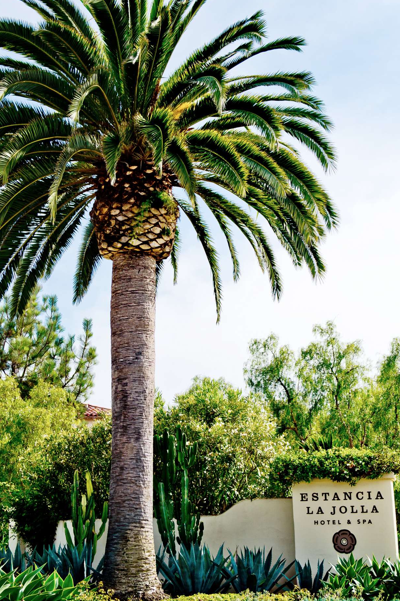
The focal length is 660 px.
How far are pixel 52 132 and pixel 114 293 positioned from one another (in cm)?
303

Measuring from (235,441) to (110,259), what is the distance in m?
6.37

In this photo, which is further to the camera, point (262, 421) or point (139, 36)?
point (262, 421)

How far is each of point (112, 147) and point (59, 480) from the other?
31.5 ft

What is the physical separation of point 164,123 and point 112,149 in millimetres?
956

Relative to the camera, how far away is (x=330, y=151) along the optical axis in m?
13.3

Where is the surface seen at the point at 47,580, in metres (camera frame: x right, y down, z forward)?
(-2.08, 3.82, 8.96)

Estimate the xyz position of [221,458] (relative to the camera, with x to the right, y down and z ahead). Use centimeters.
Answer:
(52, 387, 1618)

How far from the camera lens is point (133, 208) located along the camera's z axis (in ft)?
39.4

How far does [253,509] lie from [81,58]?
965cm

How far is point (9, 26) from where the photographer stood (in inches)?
453

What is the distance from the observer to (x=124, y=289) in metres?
12.0

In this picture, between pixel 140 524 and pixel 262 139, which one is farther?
pixel 262 139

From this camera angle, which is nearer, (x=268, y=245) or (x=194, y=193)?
(x=194, y=193)

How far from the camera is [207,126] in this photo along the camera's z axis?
1283 cm

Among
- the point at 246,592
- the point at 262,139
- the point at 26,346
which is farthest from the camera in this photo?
the point at 26,346

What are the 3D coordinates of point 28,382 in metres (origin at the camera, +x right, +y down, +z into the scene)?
(-7.12, 3.38, 27.37)

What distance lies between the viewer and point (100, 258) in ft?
52.5

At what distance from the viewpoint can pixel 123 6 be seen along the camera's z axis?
11.8 metres

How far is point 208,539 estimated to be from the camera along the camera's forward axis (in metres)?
14.3

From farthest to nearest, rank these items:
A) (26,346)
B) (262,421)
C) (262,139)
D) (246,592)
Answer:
1. (26,346)
2. (262,421)
3. (262,139)
4. (246,592)

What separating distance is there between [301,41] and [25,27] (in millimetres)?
5005

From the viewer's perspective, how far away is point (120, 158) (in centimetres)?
1214
